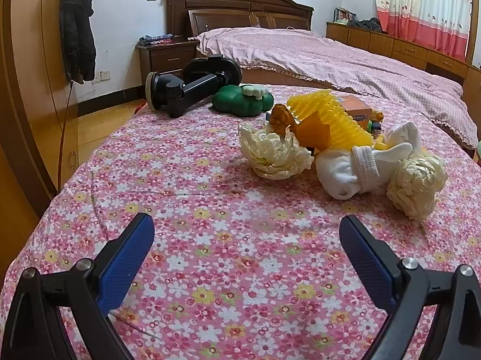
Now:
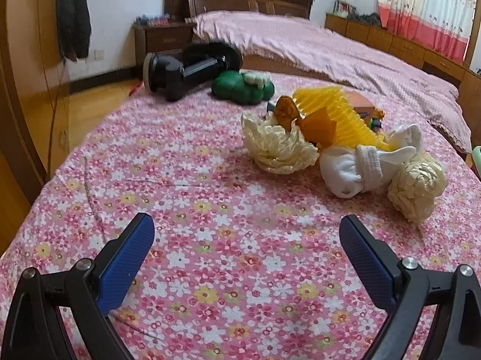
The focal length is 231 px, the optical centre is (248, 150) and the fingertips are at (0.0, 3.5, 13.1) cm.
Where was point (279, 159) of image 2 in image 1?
[275, 165]
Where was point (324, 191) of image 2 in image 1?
[322, 194]
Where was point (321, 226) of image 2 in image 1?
[318, 228]
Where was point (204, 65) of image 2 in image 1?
[203, 81]
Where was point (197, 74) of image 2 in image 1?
[197, 90]
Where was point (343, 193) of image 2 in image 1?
[340, 195]
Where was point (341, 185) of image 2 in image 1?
[337, 187]
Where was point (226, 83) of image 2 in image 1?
[226, 97]
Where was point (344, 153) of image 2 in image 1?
[339, 155]
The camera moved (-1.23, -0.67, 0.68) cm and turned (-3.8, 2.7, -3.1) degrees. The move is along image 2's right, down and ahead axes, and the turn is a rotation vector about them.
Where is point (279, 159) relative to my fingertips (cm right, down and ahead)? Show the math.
Same point in image 1: (275, 165)
Lens distortion: small
Without the rotation = (275, 165) rotated by (3.8, -2.7, 3.1) degrees = (264, 151)
Shift in x = 264 - 279 = -15 px
Pixels from centre = 264 - 248 = 16 px
Depth = (focal length × move right - pixels from centre × move ahead) / shift = (231 × (-1.23) - 16 × 0.68) / (-15) = (-284.13 - 10.88) / (-15) = -295.01 / (-15) = 19.7 cm
Right of the camera = (x - centre x) × depth / focal length = (279 - 248) × 19.7 / 231 = 2.6 cm
Down from the camera = (y - centre y) × depth / focal length = (159 - 150) × 19.7 / 231 = 0.8 cm
From the fingertips = (right, down, depth) - fingertips = (2.6, 0.8, 19.7) - (0.0, 3.5, 13.1) = (2.6, -2.7, 6.6) cm
Would closing now pinch that exact spot? no
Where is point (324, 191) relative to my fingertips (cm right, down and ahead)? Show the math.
Same point in image 1: (322, 194)
Lens distortion: small
Without the rotation = (322, 194) rotated by (3.8, -2.7, 3.1) degrees = (307, 181)
Shift in x = 307 - 324 = -17 px
Pixels from centre = 307 - 248 = 59 px
Depth = (focal length × move right - pixels from centre × move ahead) / shift = (231 × (-1.23) - 59 × 0.68) / (-17) = (-284.13 - 40.12) / (-17) = -324.25 / (-17) = 19.1 cm
Right of the camera ≈ 6.7 cm
Down from the camera ≈ 3.6 cm
From the fingertips = (right, down, depth) - fingertips = (6.7, 3.6, 19.1) - (0.0, 3.5, 13.1) = (6.7, 0.1, 6.0) cm
Would closing now pinch that exact spot? no
